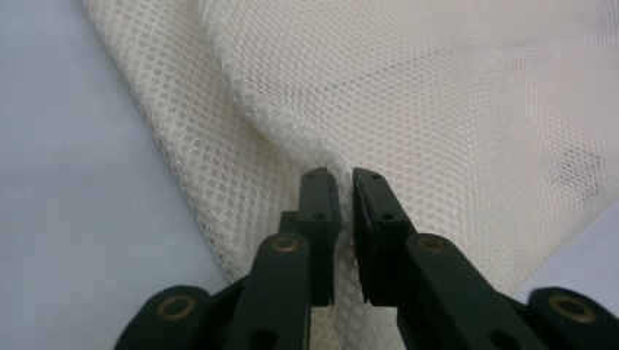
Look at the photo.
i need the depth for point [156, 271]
I'd say 11.3 centimeters.
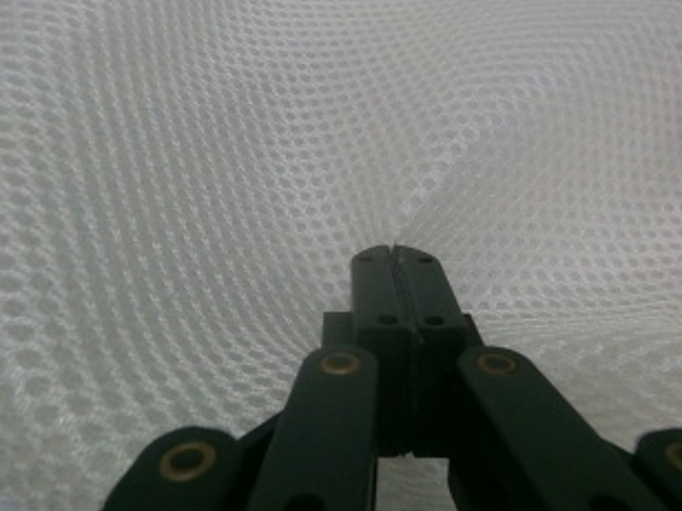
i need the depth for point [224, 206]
I'd say 14.9 centimeters.
